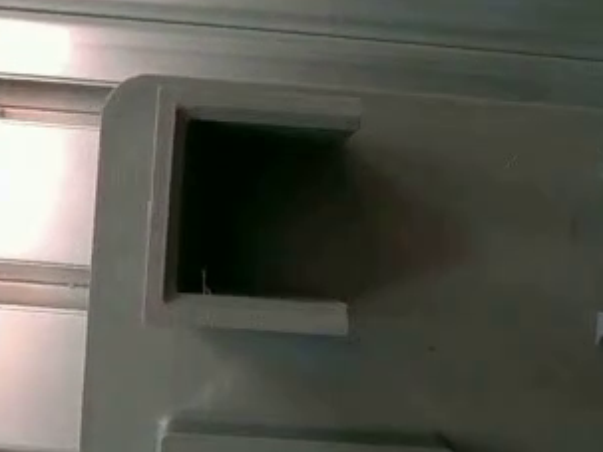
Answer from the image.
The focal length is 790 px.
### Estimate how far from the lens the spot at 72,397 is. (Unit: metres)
Roughly 0.166m.

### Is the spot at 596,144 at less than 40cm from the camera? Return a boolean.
True

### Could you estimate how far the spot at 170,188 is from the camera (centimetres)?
Roughly 12.5cm.

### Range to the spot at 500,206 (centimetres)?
Roughly 17.1cm.

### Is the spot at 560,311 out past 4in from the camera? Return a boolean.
True

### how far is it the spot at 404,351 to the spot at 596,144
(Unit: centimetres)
Roughly 6.0cm.

